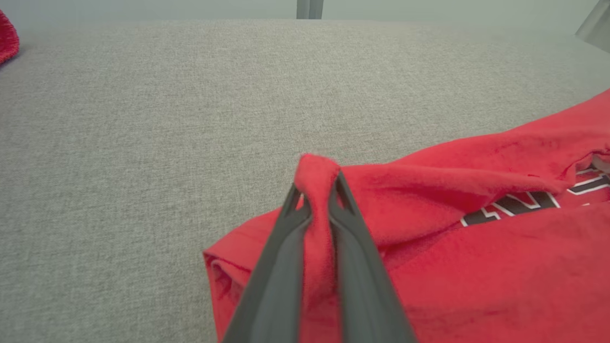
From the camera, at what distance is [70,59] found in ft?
0.764

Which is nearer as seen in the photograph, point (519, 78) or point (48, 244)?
point (48, 244)

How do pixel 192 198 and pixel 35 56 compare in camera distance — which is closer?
pixel 192 198

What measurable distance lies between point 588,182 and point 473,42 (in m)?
0.241

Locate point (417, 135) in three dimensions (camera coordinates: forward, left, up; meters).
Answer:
(0.204, -0.086, 0.027)

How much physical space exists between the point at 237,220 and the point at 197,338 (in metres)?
0.056

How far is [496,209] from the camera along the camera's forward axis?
16.6cm

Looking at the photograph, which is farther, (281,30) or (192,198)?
(281,30)

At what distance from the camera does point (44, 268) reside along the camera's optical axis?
0.125 metres

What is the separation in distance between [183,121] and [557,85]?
0.389 metres

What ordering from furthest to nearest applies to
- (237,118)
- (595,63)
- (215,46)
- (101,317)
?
(595,63) > (215,46) > (237,118) > (101,317)

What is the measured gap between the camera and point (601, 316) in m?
0.129

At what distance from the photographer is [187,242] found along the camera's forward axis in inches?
5.51

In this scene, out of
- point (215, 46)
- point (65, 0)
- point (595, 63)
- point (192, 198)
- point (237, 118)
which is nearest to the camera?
point (192, 198)

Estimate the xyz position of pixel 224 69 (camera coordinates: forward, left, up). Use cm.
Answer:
(24.0, 7.2, 9.2)

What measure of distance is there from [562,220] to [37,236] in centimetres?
30.0

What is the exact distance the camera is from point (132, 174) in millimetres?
160

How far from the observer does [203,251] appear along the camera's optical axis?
125 mm

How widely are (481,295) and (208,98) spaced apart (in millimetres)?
217

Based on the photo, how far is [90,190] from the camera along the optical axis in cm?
15.1

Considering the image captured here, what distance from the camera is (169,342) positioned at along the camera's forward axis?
0.116 meters

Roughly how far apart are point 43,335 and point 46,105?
16.3cm

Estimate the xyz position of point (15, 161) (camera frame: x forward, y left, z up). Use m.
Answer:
(0.158, 0.176, 0.006)
